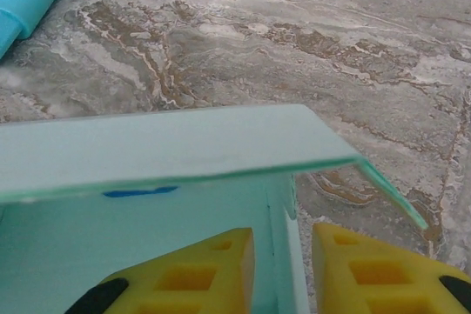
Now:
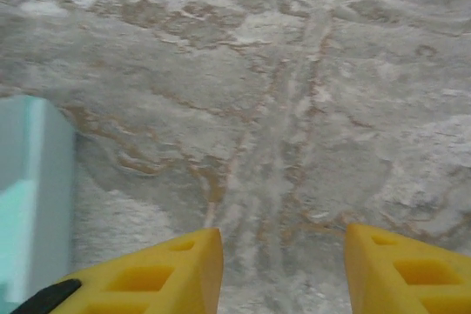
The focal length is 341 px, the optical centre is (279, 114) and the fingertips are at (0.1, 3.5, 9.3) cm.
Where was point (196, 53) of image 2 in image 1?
[378, 87]
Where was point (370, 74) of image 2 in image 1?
out of view
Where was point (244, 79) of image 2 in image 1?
[433, 117]
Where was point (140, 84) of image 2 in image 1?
[329, 111]
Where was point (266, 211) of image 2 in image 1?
out of view
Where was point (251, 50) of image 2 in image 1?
[433, 90]
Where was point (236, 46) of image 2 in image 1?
[417, 84]
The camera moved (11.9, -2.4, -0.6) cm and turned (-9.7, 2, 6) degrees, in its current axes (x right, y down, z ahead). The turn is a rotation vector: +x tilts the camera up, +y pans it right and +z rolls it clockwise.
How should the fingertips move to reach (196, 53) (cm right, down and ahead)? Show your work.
Match in image 1: (378, 87)
Lens distortion: small
With the camera's turn undone = (378, 87) rotated by (9.7, -2, -6) degrees = (362, 18)
Shift in x = 362 - 196 = 166 px
Pixels from centre = 362 - 279 = 83 px
Depth = (focal length × move right - pixels from centre × move ahead) / shift = (341 × 11.9 - 83 × (-0.6)) / 166 = (4057.9 - (-49.8)) / 166 = 4107.7 / 166 = 24.7 cm
Right of the camera = (x - centre x) × depth / focal length = (196 - 279) × 24.7 / 341 = -6.0 cm
Down from the camera = (y - centre y) × depth / focal length = (53 - 114) × 24.7 / 341 = -4.4 cm
From the fingertips = (right, down, depth) - fingertips = (-6.0, -4.4, 24.7) - (0.1, 3.5, 9.3) = (-6.1, -7.9, 15.4) cm
Between the fingers? no
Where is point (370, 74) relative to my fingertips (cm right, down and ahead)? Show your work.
Match in image 1: out of view, so can't triangulate
Depth by eye ≈ 24.1 cm
Right of the camera = (x - centre x) × depth / focal length = (370 - 279) × 24.1 / 341 = 6.4 cm
Down from the camera = (y - centre y) × depth / focal length = (74 - 114) × 24.1 / 341 = -2.8 cm
From the fingertips = (right, down, depth) - fingertips = (6.4, -2.8, 24.1) - (0.1, 3.5, 9.3) = (6.3, -6.3, 14.8) cm
Between the fingers? no
